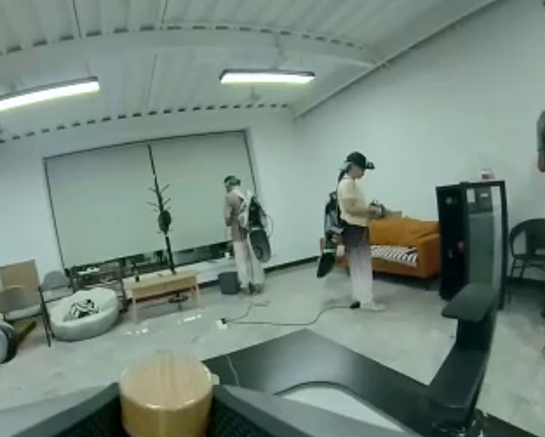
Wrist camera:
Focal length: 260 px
(1) Point column 371, row 279 from point column 129, row 169, distance?
a) 17.9 ft
b) 11.6 ft
Solution: b
(2) How far do you reckon point column 61, row 58 is from point column 192, row 284?
a) 4.7 ft
b) 17.0 ft
c) 8.9 ft
d) 32.2 ft
Solution: c
(3) depth from camera for point column 93, row 305
a) 7.8 ft
b) 13.5 ft
Solution: a
(4) Which lies at a shorter distance from the camera: point column 61, row 58 or point column 129, row 169?
a) point column 129, row 169
b) point column 61, row 58
Solution: b
(5) Point column 87, row 326 or point column 192, row 284: which one is nearer the camera?
a) point column 87, row 326
b) point column 192, row 284
Solution: a
